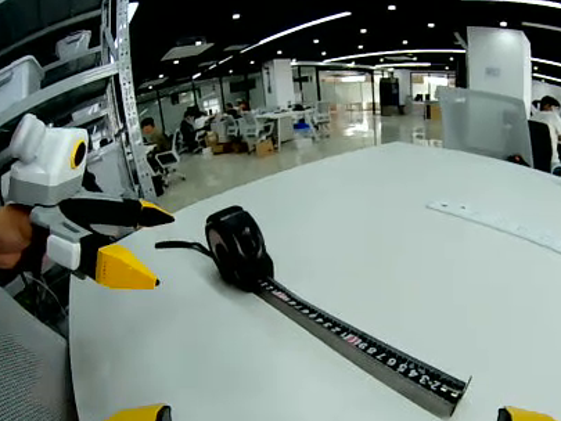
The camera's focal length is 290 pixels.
Is the tape case at (236, 247) less than 5 in from the camera?
a. No
b. Yes
a
please estimate depth for the surface at (310, 94)
a. 218.6 in
b. 406.7 in
c. 756.6 in
a
Distance, the surface at (385, 79) to the tape case at (236, 247)?
a. 726.0 in
b. 225.9 in
c. 126.0 in
d. 405.0 in
b
What is the distance between the camera and the surface at (284, 187)?
a. 26.6 in
b. 57.9 in
a
